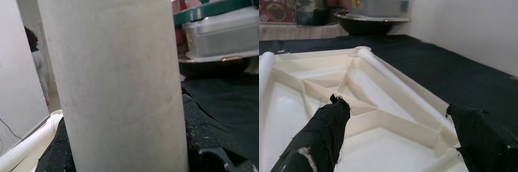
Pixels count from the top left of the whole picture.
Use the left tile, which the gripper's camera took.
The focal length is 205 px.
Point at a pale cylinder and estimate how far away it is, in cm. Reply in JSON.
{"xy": [119, 86], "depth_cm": 5.3}
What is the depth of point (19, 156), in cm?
41.4
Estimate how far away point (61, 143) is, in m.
0.068
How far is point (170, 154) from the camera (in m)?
0.056
